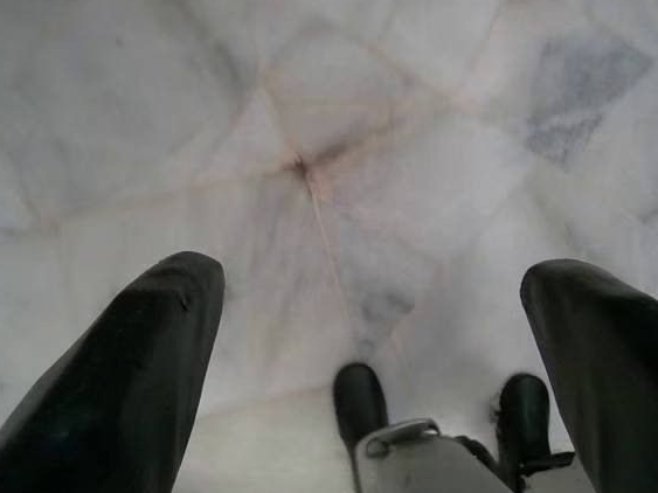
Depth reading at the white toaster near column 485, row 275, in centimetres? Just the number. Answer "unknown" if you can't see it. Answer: unknown
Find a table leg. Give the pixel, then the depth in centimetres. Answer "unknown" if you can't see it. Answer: unknown
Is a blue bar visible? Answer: no
Give me the range from the camera to the marble floor near column 318, row 141. [centimetres] Just the number. Answer "unknown" if you can't see it. Answer: 69.9
